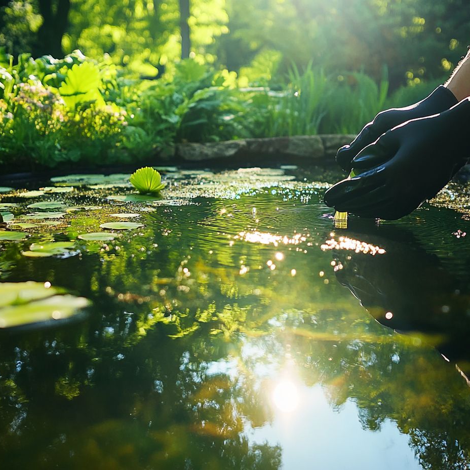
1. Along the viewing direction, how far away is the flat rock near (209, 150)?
~259.9 centimeters
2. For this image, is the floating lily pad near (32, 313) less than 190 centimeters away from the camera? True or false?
True
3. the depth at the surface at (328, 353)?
~84.4 centimeters
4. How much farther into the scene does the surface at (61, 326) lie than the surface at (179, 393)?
~11.7 centimeters
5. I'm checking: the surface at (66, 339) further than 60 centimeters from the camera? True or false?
True
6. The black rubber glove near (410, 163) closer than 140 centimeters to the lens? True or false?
True
